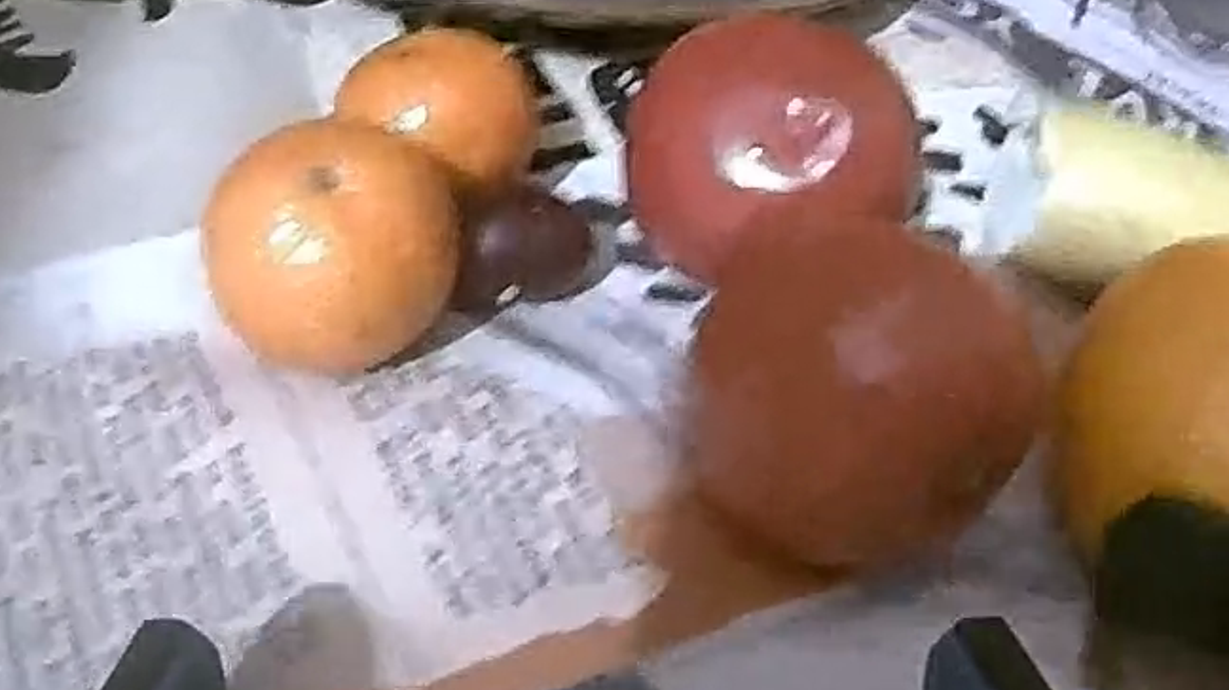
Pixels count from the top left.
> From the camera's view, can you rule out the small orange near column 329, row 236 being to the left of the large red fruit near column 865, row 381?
no
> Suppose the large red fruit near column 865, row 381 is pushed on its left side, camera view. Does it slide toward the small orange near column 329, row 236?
no
